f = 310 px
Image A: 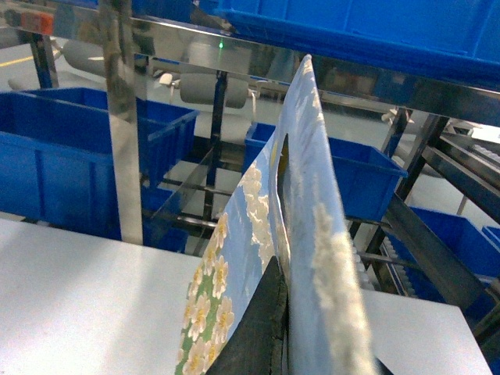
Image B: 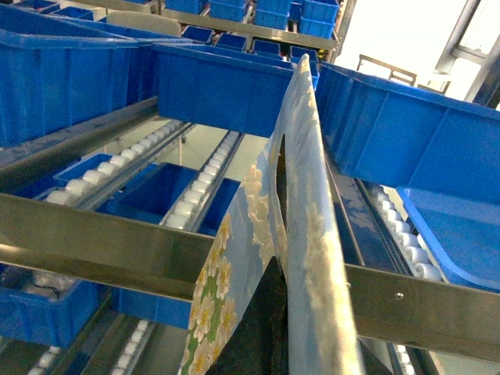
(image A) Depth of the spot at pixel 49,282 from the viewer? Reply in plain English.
Measured from the camera, the spot at pixel 49,282 is 45.7 cm away.
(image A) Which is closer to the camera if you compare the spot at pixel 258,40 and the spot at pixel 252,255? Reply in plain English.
In the depth comparison of the spot at pixel 258,40 and the spot at pixel 252,255, the closer one is the spot at pixel 252,255.
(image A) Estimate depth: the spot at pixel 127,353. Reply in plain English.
Seen from the camera, the spot at pixel 127,353 lies at a depth of 39.6 cm.
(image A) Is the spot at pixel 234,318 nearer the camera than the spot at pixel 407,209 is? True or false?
True.
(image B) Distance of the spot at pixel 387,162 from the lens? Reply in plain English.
The spot at pixel 387,162 appears at a camera distance of 51.6 cm.
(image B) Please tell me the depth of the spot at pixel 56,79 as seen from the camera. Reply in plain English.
The distance between the lens and the spot at pixel 56,79 is 47.8 cm.
